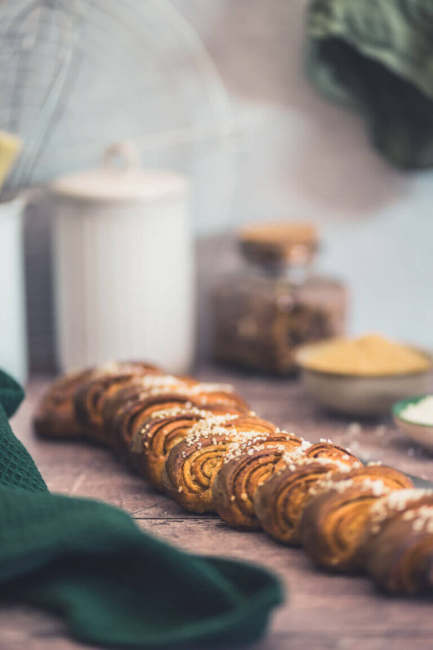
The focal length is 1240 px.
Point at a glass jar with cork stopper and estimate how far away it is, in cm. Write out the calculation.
Location: (275, 300)
Opposite edges: (248, 367), (305, 223)
Size in pixels = sqrt((305 - 248)^2 + (367 - 223)^2) = 155 px
Actual size ≈ 12.7 cm
Depth = focal length * actual size / size in pixels = 1240 * 12.7 / 155 = 101.6 cm
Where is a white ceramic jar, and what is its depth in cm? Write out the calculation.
Location: (123, 264)
Opposite edges: (119, 143), (127, 358)
Size in pixels = sqrt((127 - 119)^2 + (358 - 143)^2) = 215 px
Actual size ≈ 17.2 cm
Depth = focal length * actual size / size in pixels = 1240 * 17.2 / 215 = 99.2 cm
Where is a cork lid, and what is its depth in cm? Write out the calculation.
Location: (279, 243)
Opposite edges: (239, 243), (317, 243)
Size in pixels = 317 - 239 = 78 px
Actual size ≈ 6.4 cm
Depth = focal length * actual size / size in pixels = 1240 * 6.4 / 78 = 101.7 cm
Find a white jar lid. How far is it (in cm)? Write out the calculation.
Location: (120, 179)
Opposite edges: (51, 184), (185, 179)
Size in pixels = sqrt((185 - 51)^2 + (184 - 179)^2) = 134 px
Actual size ≈ 10.7 cm
Depth = focal length * actual size / size in pixels = 1240 * 10.7 / 134 = 99.0 cm
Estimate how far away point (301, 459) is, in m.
0.717
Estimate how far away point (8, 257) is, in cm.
96.9
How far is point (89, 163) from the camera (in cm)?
107.9
